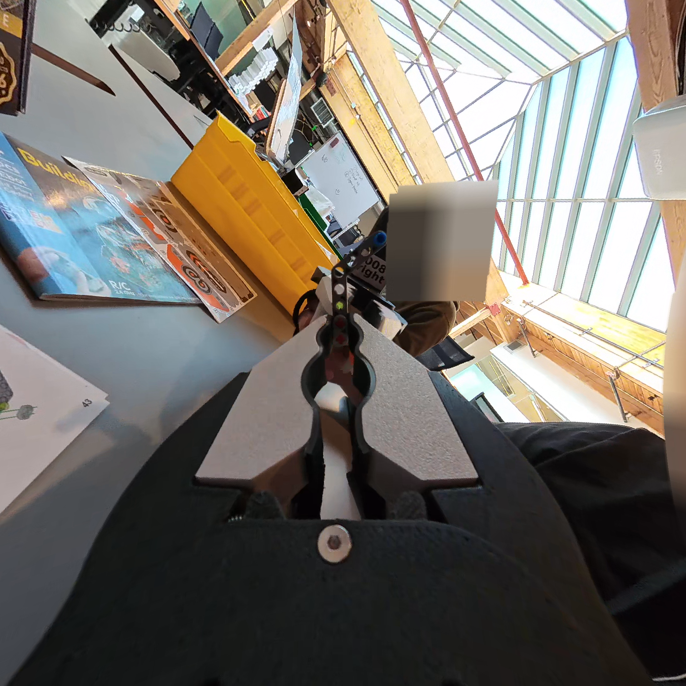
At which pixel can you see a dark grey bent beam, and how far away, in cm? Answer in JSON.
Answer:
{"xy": [339, 287], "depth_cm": 13.9}

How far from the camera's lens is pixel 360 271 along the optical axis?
12.17 inches

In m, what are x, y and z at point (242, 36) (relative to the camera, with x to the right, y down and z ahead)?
(-1.537, -4.705, 4.415)

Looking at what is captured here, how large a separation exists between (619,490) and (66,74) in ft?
2.33

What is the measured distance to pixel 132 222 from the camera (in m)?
0.24

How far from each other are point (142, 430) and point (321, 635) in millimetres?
147

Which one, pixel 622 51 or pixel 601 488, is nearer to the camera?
pixel 601 488

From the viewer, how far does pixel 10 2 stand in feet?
0.47

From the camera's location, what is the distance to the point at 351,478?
1.028 ft

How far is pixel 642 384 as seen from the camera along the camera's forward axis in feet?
13.00

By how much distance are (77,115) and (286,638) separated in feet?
1.40

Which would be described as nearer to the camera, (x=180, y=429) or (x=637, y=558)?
(x=180, y=429)

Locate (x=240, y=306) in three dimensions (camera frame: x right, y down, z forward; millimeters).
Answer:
(-114, -41, 323)

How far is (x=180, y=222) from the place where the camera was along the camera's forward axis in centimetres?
32.1

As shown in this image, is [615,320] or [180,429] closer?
[180,429]

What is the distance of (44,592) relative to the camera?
9.1cm

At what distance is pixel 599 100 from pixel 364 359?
21.353 feet

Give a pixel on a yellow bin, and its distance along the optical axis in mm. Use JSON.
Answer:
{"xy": [252, 208], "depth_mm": 382}

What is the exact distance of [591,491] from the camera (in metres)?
0.29
